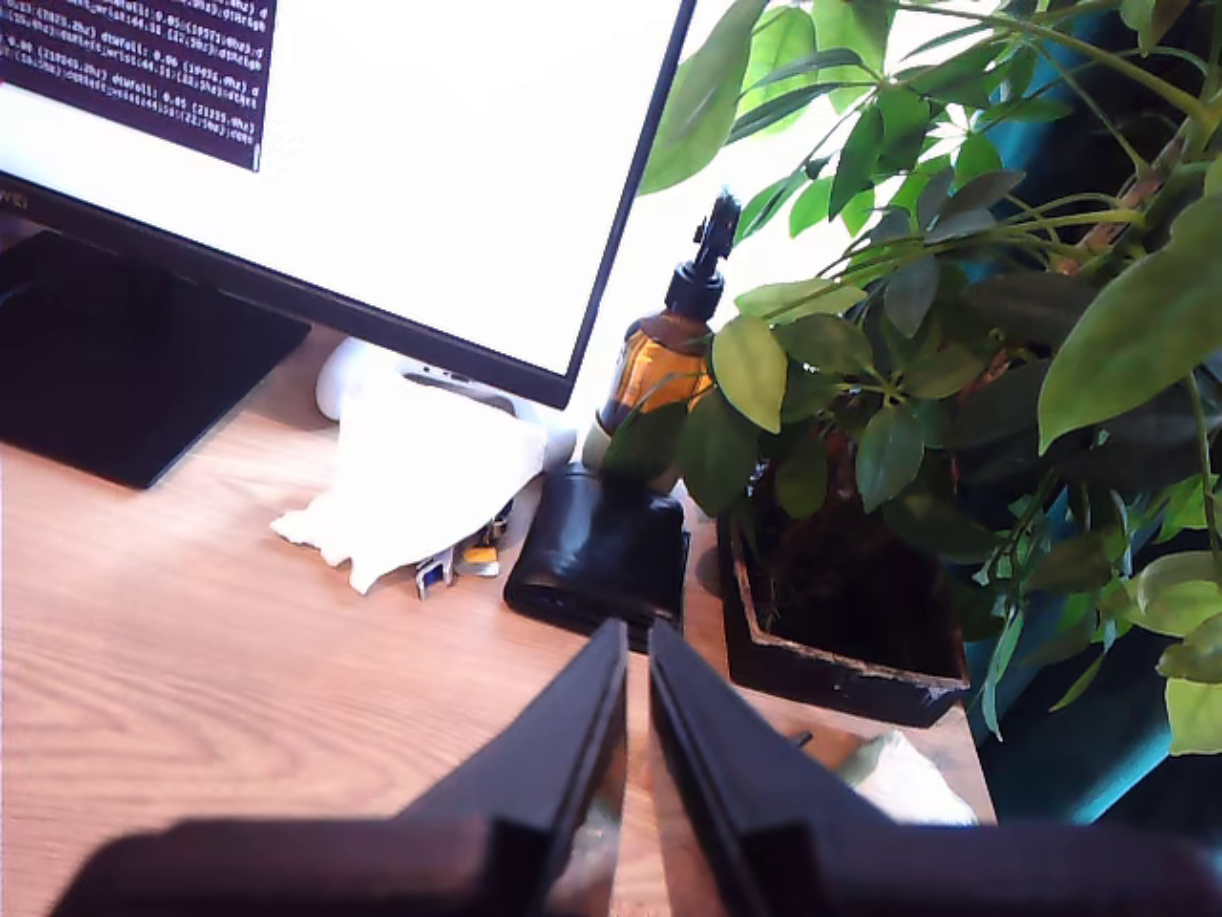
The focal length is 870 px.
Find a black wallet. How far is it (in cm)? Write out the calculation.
Position in the image: (604, 553)
Edge pixels: (530, 531), (682, 582)
Span in pixels = sqrt((682 - 530)**2 + (582 - 531)**2) = 160 px
Real span ~ 8.8 cm
Depth = focal length * real span / span in pixels = 870 * 8.8 / 160 = 47.9 cm
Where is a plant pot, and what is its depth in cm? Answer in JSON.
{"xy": [913, 692], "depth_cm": 44.7}
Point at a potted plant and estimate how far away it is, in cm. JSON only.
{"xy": [986, 392], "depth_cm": 33.8}
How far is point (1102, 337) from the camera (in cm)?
25.0
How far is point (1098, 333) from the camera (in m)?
0.250
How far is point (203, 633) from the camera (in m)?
0.393
